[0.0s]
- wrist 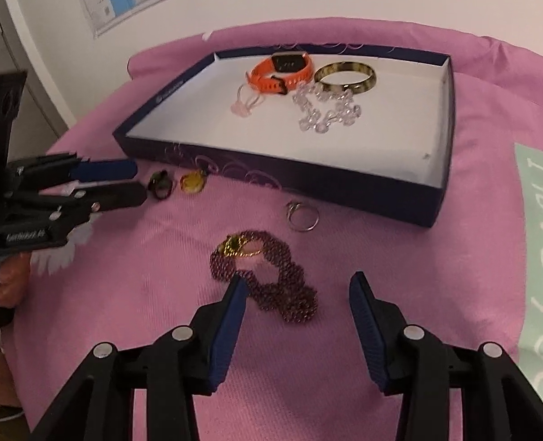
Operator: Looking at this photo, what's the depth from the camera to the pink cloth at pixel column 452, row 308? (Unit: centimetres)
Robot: 10.5 centimeters
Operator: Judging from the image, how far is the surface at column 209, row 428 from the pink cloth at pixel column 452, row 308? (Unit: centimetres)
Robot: 12.8 centimeters
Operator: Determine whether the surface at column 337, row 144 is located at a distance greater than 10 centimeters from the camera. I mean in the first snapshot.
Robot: Yes
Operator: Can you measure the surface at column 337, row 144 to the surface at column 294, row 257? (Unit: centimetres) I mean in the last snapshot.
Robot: 9.2 centimeters
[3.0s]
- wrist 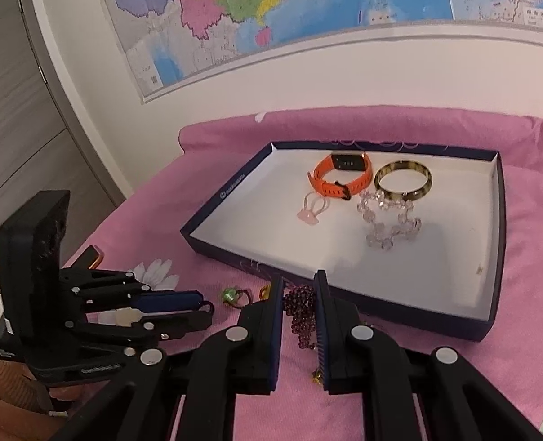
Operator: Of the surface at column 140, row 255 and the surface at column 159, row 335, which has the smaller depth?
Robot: The surface at column 159, row 335
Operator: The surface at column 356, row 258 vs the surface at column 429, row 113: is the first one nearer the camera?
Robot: Yes
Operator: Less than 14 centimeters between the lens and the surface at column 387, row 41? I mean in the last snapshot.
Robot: No
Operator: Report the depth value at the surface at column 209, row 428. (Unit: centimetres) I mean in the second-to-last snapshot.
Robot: 10.1 centimeters
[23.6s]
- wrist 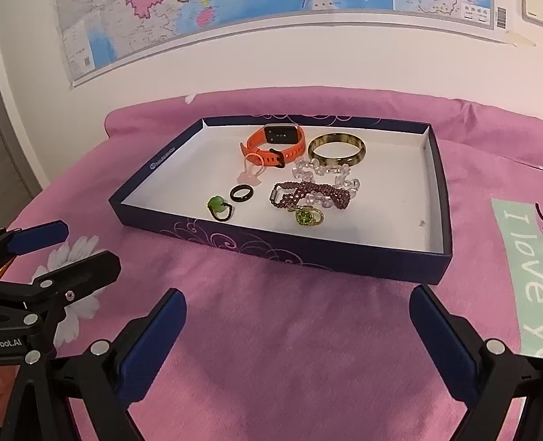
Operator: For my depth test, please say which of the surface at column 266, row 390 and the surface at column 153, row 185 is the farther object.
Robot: The surface at column 153, row 185
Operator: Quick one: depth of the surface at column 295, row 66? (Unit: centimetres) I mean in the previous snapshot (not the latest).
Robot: 37.1 centimeters
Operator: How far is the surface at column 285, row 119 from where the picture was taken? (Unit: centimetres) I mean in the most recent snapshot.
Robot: 31.8 centimeters
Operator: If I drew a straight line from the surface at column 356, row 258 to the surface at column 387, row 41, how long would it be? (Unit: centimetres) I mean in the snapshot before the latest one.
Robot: 26.6 centimeters
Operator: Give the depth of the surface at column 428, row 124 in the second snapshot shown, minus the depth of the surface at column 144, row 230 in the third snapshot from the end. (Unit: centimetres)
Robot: 9.6 centimeters
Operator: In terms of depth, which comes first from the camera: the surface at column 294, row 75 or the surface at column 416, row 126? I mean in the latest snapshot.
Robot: The surface at column 416, row 126
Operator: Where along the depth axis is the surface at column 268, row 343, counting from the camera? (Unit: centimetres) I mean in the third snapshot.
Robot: 15.2 centimeters
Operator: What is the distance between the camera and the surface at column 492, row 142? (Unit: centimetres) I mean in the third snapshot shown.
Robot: 26.6 centimeters
